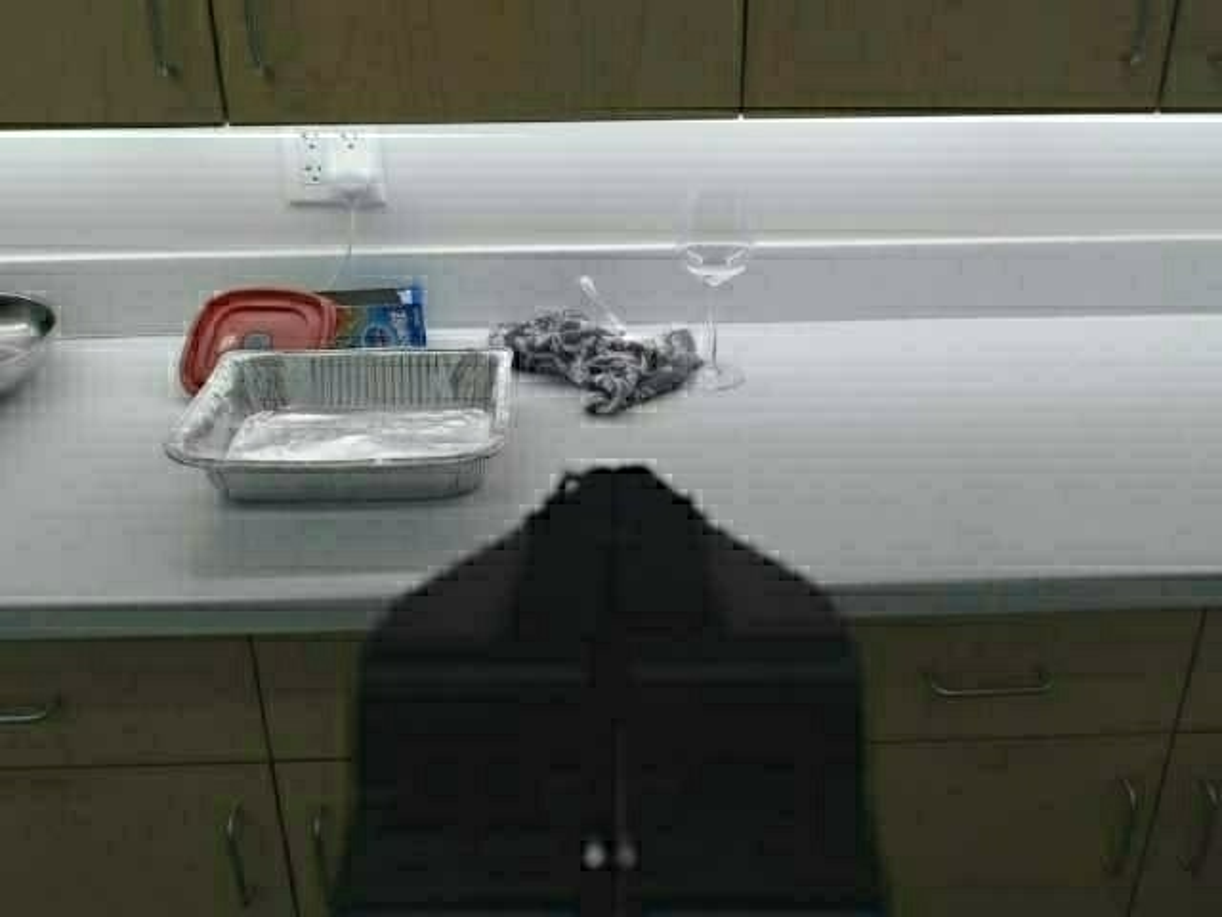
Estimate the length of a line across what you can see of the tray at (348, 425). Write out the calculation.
True size: about 27.4 cm
Edges: (176, 425), (506, 425)
Size in pixels = 506 - 176 = 330 px
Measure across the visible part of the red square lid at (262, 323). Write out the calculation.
True size: about 14.8 cm
Edges: (184, 351), (331, 300)
Size in pixels = sqrt((331 - 184)^2 + (351 - 300)^2) = 156 px
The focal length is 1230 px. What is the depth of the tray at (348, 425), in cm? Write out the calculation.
Distance = focal length * true size / size in pixels = 1230 * 27.4 / 330 = 102.1 cm
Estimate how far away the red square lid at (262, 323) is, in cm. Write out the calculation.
Distance = focal length * true size / size in pixels = 1230 * 14.8 / 156 = 116.7 cm
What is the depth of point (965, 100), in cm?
96.9
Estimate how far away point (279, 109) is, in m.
0.950
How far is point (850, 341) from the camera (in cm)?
131.6
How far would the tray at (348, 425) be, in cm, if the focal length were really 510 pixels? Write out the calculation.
Distance = focal length * true size / size in pixels = 510 * 27.4 / 330 = 42.3 cm
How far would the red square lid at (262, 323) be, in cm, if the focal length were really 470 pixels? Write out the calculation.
Distance = focal length * true size / size in pixels = 470 * 14.8 / 156 = 44.6 cm
